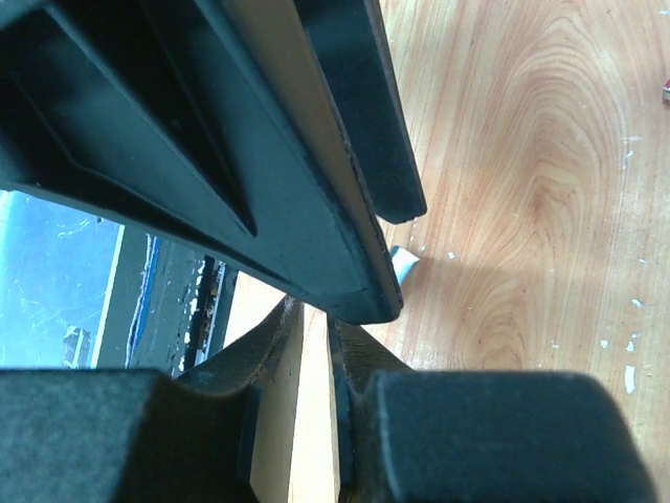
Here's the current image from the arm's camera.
[INFO] depth at the spot at pixel [316, 424]: 21.6 cm
[INFO] the spot at pixel [361, 336] → the spot at pixel [320, 450] length: 14.1 cm
[INFO] the spot at pixel [479, 124] z distance from camera: 18.5 cm
